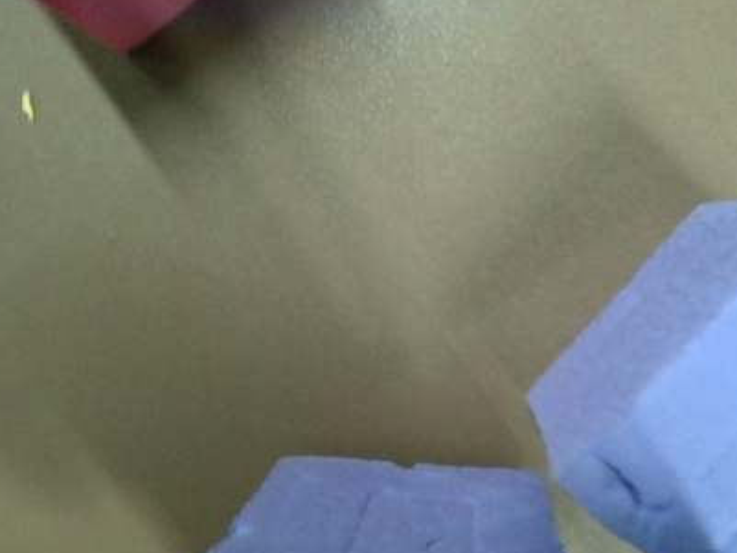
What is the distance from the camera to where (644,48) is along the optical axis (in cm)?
15.5

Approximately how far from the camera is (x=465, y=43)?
6.29 inches

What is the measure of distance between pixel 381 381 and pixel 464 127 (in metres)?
0.061

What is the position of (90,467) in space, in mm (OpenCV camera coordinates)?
(-67, 46, 176)

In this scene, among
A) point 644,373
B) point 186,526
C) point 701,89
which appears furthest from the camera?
point 186,526

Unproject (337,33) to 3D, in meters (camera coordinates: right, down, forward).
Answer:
(-0.006, -0.053, 0.163)

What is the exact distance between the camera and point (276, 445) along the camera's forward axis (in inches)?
6.71

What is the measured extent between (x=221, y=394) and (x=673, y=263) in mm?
106

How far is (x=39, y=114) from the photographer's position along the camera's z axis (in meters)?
0.172

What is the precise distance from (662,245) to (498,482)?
2.52 inches

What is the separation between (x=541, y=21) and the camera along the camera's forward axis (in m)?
0.158

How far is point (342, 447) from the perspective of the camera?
16.8 cm

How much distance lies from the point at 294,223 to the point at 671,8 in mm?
96

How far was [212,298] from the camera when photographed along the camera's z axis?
0.170 meters

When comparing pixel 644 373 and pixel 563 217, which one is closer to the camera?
pixel 644 373

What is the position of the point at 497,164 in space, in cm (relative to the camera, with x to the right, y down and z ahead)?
(2.9, -2.5, 16.0)

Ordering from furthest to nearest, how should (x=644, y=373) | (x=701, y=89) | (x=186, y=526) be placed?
1. (x=186, y=526)
2. (x=701, y=89)
3. (x=644, y=373)

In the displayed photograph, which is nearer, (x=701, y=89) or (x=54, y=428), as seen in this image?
(x=701, y=89)

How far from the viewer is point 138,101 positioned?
169 mm

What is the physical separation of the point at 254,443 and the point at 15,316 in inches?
2.48

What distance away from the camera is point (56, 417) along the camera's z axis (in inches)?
6.94

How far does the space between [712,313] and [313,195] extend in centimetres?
9.3
